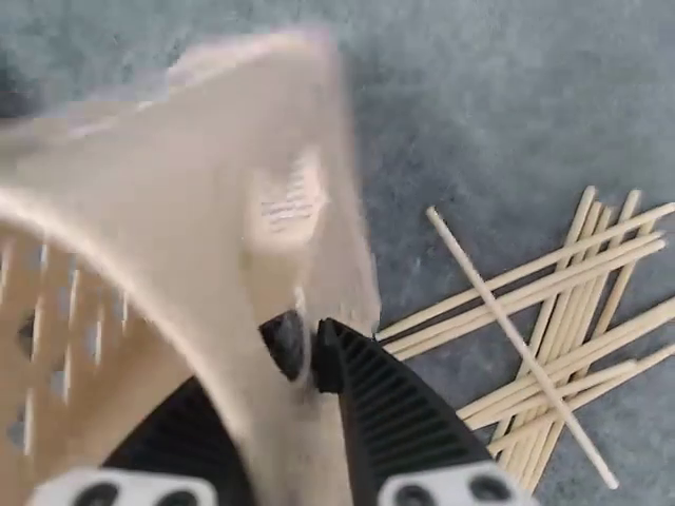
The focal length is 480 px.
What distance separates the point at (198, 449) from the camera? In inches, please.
3.4

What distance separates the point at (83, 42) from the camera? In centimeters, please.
27.4

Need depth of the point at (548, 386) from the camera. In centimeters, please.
29.8

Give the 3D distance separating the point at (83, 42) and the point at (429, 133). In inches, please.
8.2

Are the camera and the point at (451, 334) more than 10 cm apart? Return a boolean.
True

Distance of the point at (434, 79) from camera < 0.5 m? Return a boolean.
True

